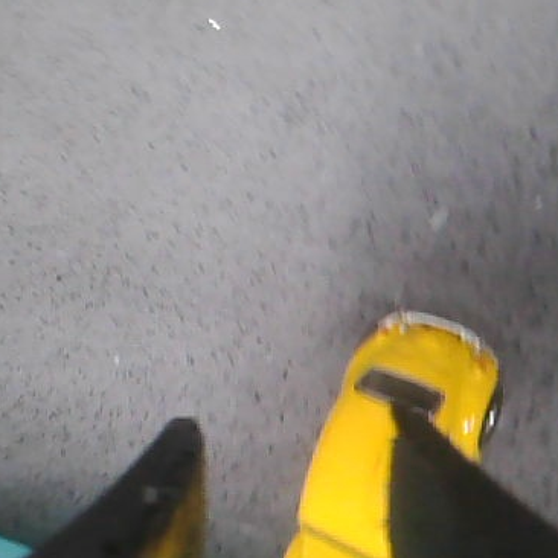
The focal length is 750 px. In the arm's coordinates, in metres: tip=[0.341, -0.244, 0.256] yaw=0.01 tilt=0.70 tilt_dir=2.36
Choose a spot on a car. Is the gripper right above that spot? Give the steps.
Car: at (421, 362)
Spot straight below the gripper: (496, 451)
Gap right in the image: about -0.017 m
Gap up in the image: about 0.026 m
Image right, in the arm's axes = (cos(yaw), sin(yaw)) = (cos(0.01), sin(0.01)) = (1.000, 0.010)
Image up, in the arm's axes = (-sin(yaw), cos(yaw)) = (-0.010, 1.000)
Move = gap right * image right + gap up * image up = -0.017 * (1.000, 0.010) + 0.026 * (-0.010, 1.000) = (-0.017, 0.026) m
Goal = tip + move = (0.341, -0.244) + (-0.017, 0.026) = (0.324, -0.218) m
Length of the move = sqrt((-0.017)^2 + 0.026^2) = 0.031 m
Lined up (within 0.02 m)? 0.031 >= 0.02, so no
